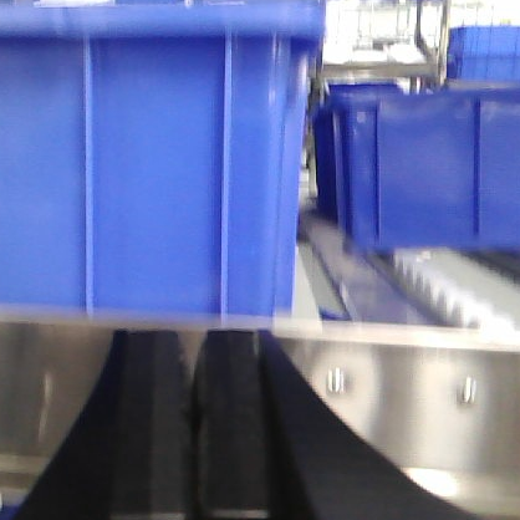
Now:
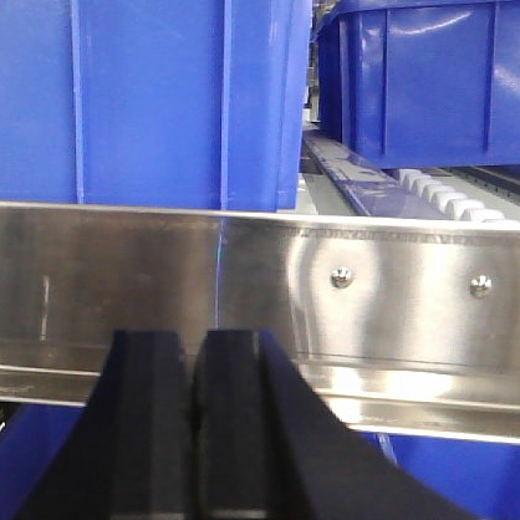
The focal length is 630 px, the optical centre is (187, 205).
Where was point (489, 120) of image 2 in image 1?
[479, 205]
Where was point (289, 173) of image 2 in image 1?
[285, 275]
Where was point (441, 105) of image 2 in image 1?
[432, 191]
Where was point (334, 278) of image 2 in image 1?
[328, 385]
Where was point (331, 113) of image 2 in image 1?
[327, 193]
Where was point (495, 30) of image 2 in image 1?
[481, 122]
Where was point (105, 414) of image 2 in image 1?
on the gripper
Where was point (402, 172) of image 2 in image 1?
[397, 256]
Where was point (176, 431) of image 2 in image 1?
on the gripper
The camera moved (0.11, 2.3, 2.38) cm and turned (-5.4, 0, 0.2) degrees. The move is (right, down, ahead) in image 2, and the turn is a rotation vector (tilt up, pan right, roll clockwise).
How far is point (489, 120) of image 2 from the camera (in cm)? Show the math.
Same point in image 1: (479, 205)
Lens distortion: small
With the camera's turn undone = (479, 205) rotated by (5.4, 0, -0.2) degrees = (480, 144)
Shift in y = 144 − 120 = 24 px
Pixels from centre = 144 − 205 = -61 px
Depth = (focal length × move down − pixels from centre × move ahead) / shift = (630 × 2.3 − (-61) × 2.38) / 24 = (1449 − (-145.18)) / 24 = 1594.18 / 24 = 66.4 cm
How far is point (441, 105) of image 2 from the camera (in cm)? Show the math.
Same point in image 1: (432, 191)
Lens distortion: small
With the camera's turn undone = (432, 191) rotated by (5.4, 0, -0.2) degrees = (433, 130)
Shift in y = 130 − 105 = 25 px
Pixels from centre = 130 − 205 = -75 px
Depth = (focal length × move down − pixels from centre × move ahead) / shift = (630 × 2.3 − (-75) × 2.38) / 25 = (1449 − (-178.5)) / 25 = 1627.5 / 25 = 65.1 cm
